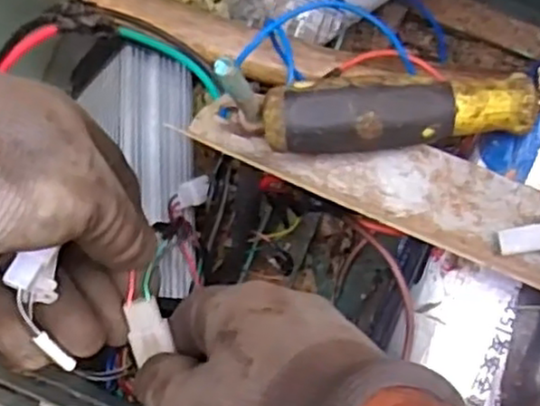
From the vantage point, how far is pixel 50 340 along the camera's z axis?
0.279 meters

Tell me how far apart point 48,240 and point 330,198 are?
10.9 cm

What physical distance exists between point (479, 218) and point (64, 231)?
15.4 centimetres

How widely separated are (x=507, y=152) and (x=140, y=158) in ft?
0.617

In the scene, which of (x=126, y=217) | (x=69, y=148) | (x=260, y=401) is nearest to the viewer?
(x=260, y=401)

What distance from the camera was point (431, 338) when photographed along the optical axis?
0.894 ft

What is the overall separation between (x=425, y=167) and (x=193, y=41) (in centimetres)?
17.7

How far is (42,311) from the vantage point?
0.934 feet

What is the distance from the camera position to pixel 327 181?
0.952 ft

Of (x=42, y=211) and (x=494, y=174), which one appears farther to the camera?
(x=494, y=174)

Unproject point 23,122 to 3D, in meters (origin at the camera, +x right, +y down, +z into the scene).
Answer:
(-0.074, -0.024, 0.228)

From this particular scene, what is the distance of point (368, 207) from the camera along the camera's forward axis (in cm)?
28.6

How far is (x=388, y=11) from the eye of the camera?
45.0 cm

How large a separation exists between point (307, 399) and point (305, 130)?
0.098 m

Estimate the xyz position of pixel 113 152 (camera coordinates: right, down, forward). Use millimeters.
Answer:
(-64, -20, 304)

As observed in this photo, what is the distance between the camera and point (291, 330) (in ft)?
0.781

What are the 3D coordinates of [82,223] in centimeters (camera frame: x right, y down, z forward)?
(-6.2, 0.7, 24.5)

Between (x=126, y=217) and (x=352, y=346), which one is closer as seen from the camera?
(x=352, y=346)

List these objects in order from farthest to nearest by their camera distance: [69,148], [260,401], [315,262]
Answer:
[315,262], [69,148], [260,401]

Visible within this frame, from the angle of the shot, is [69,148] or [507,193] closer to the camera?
[69,148]

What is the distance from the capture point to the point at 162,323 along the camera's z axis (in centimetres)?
30.4

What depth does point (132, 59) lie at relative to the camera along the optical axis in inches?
15.39

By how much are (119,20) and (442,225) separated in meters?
0.192
